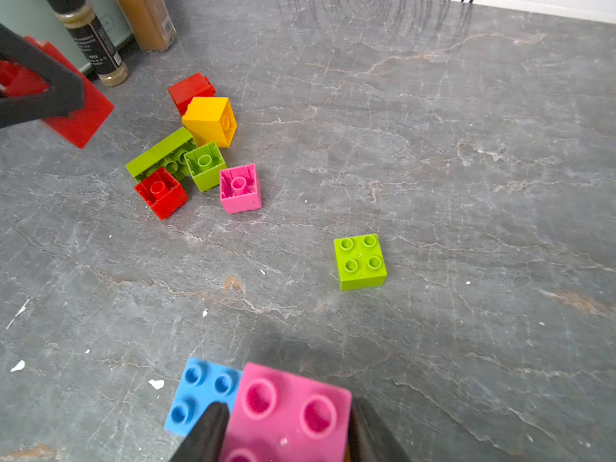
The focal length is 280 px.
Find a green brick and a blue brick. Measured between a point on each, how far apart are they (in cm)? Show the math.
Green brick: pixel (359, 255), depth ≈ 20.0 cm
Blue brick: pixel (210, 381), depth ≈ 11.5 cm
Gap across the image ≈ 9.5 cm
Depth gap = 20.0 - 11.5 = 8.5 cm
Straight-line distance = √(gap across the image² + depth gap²) = √(9.5² + 8.5²) = 12.7 cm
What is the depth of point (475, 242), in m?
0.214
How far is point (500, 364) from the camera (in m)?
0.177
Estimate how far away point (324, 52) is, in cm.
34.6
